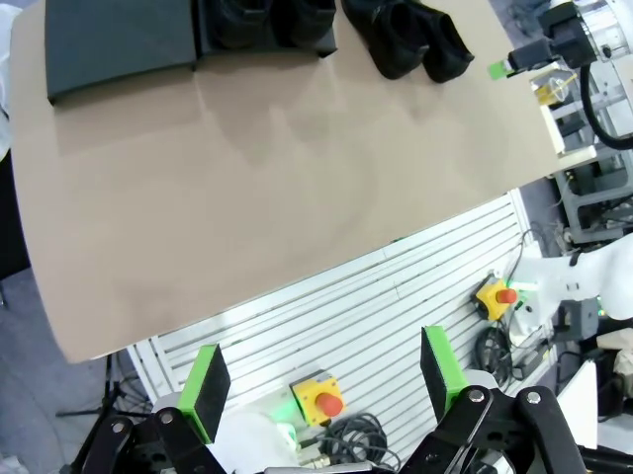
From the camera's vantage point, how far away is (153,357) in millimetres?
549

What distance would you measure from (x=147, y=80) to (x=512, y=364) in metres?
1.035

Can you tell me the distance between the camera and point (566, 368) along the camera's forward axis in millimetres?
2206

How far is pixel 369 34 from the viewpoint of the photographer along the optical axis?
0.588 m

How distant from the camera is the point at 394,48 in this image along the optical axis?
0.555 meters

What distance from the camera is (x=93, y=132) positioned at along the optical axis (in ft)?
1.364

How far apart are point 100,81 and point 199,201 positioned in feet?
0.713

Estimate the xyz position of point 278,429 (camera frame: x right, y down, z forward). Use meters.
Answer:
(-0.075, 0.328, 0.573)

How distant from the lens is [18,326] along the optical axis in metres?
1.010

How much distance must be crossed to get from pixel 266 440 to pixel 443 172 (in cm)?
57.4

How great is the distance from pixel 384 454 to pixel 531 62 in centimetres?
76.9

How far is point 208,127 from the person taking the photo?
1.588 feet

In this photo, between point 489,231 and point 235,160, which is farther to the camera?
point 489,231

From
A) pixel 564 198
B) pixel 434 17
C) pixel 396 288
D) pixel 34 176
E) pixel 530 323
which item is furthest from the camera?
pixel 564 198

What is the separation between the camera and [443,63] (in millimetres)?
616

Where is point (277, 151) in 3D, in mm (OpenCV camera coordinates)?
(-65, -138, 524)

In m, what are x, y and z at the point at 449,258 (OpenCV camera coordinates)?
(0.306, 0.035, 0.815)

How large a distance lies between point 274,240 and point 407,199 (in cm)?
25.1

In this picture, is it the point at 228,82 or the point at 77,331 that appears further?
the point at 228,82

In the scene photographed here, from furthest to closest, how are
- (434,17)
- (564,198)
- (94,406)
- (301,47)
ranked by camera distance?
(564,198)
(94,406)
(434,17)
(301,47)

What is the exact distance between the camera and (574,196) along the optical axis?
7.038 ft

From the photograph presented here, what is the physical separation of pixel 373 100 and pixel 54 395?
1.477 meters
